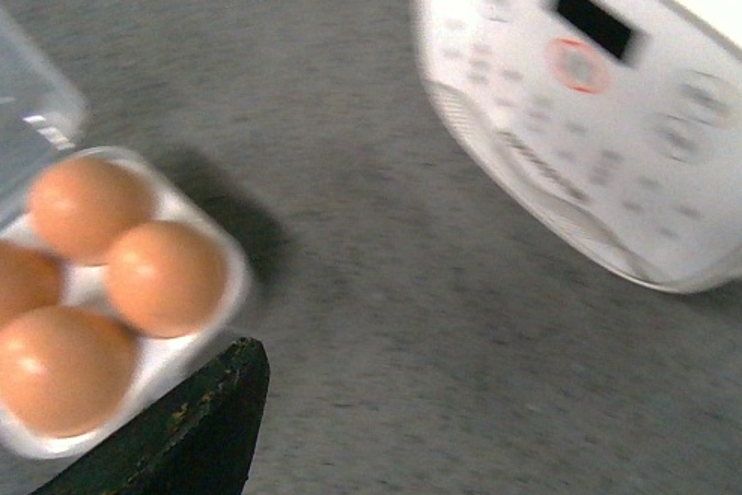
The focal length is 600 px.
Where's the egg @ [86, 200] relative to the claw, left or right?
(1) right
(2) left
(2)
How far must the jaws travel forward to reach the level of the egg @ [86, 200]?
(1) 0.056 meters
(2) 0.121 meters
(2)
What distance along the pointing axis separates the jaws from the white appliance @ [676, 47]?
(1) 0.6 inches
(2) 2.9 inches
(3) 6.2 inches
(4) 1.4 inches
(2)
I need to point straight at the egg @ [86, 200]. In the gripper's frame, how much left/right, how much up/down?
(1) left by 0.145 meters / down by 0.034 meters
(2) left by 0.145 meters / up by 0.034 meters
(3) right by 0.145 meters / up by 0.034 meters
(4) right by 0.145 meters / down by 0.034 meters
(1)
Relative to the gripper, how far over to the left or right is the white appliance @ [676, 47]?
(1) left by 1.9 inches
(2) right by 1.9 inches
(2)
